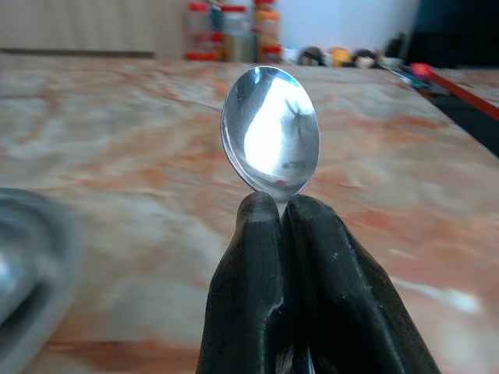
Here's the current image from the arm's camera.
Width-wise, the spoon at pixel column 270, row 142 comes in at five centimetres.
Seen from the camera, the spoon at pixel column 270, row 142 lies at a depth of twelve centimetres.
